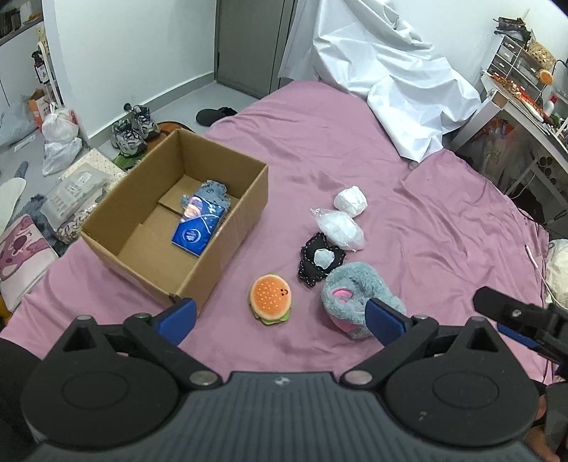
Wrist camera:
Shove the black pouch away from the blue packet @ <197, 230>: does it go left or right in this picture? right
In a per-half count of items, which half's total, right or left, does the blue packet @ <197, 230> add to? left
